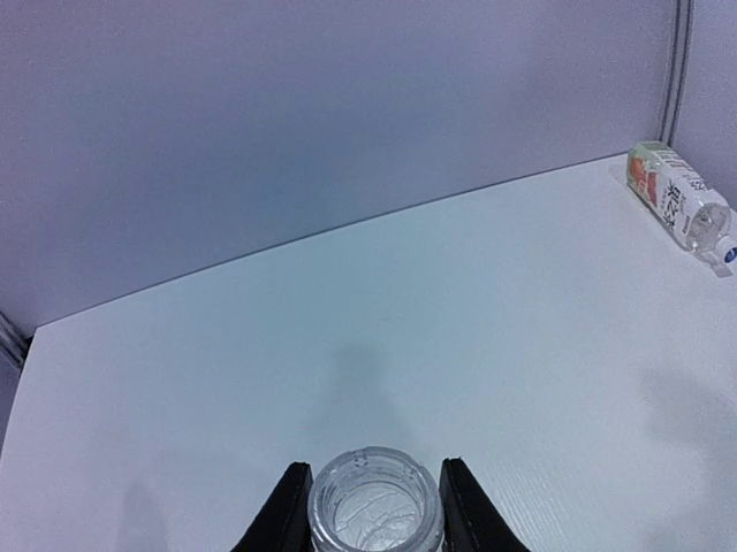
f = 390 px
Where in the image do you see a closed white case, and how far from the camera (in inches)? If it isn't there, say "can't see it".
can't see it
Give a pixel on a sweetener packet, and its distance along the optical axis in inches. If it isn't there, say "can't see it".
can't see it
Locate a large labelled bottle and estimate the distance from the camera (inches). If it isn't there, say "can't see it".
[674, 200], 15 inches
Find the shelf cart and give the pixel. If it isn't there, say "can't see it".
can't see it
